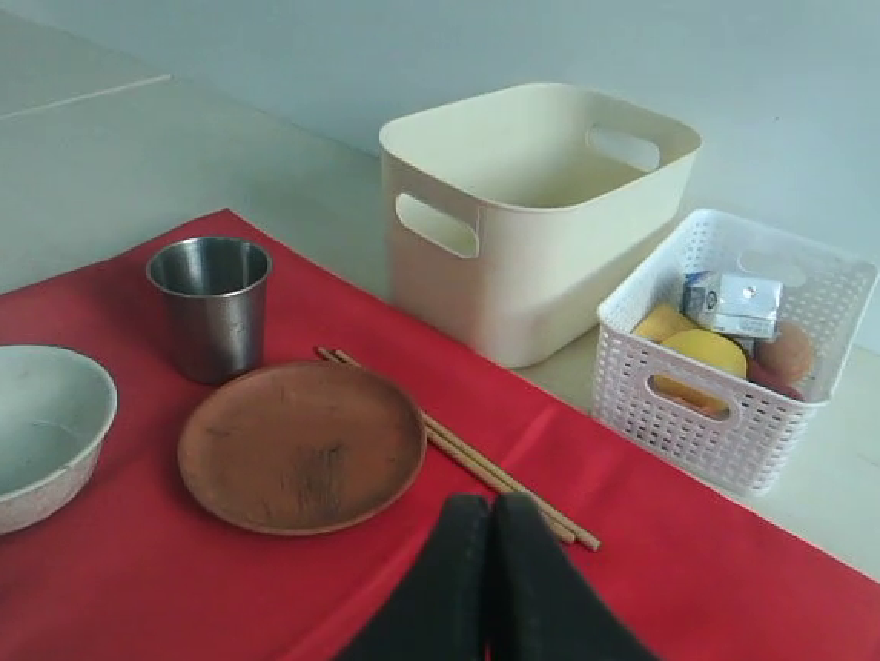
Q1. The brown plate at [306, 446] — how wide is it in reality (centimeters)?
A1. 14.7

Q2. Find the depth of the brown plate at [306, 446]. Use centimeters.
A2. 47.7

